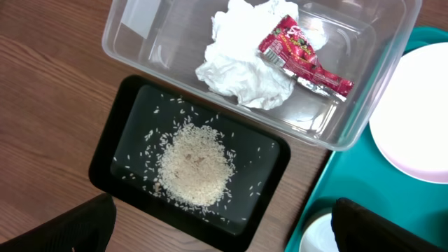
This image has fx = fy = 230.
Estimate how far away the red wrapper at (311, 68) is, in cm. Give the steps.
True size ≈ 13.2 cm
Edges: (271, 32), (345, 98)
Apparent size = √((345 - 271)² + (98 - 32)²) = 99 px
Depth = focal length × true size / apparent size = 230 × 13.2 / 99 = 30.7 cm
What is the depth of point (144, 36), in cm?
33.8
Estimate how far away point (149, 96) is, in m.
0.373
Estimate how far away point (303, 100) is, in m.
0.339
